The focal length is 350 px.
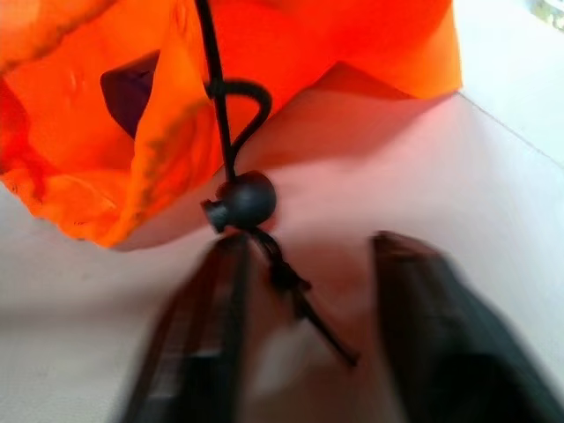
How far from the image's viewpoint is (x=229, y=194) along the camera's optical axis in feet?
0.312

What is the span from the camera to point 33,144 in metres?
0.116

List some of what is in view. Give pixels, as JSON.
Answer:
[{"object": "black cord", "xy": [228, 152]}]

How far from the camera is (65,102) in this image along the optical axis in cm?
12.1

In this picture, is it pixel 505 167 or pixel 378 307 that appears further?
pixel 505 167

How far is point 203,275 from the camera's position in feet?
0.248

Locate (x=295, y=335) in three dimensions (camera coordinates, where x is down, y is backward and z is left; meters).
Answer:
(0.034, -0.094, -0.005)

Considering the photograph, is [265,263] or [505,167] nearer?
[265,263]

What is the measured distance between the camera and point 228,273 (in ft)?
0.244

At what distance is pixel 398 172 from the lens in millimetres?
135

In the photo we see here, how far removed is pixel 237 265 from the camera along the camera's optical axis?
7.8 cm

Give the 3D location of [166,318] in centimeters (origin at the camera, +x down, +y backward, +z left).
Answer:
(2.1, -6.7, 2.1)

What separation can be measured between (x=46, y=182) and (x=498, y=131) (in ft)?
0.605

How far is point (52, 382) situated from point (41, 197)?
5.5 centimetres

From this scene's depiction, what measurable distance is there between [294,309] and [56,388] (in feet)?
0.197

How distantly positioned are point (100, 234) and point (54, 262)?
0.016 m

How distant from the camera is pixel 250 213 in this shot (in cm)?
9.6
